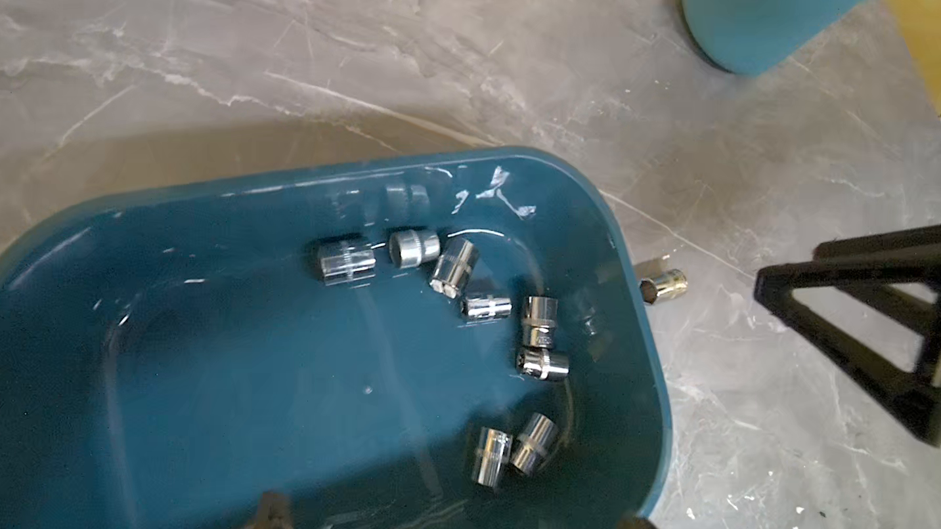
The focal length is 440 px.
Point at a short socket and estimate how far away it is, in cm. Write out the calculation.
Location: (456, 262)
Edge pixels: (440, 293), (468, 241)
Size in pixels = √((468 − 440)² + (293 − 241)²) = 59 px
Physical size ≈ 3.2 cm
Distance from the camera = focal length × physical size / size in pixels = 440 × 3.2 / 59 = 23.9 cm
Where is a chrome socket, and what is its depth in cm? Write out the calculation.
Location: (540, 431)
Edge pixels: (519, 470), (550, 420)
Size in pixels = √((550 − 519)² + (470 − 420)²) = 59 px
Physical size ≈ 3.1 cm
Distance from the camera = focal length × physical size / size in pixels = 440 × 3.1 / 59 = 23.1 cm
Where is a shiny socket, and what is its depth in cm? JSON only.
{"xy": [491, 440], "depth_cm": 23.4}
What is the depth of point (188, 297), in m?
0.215
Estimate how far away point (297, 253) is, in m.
0.230
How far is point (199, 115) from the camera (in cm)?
23.6
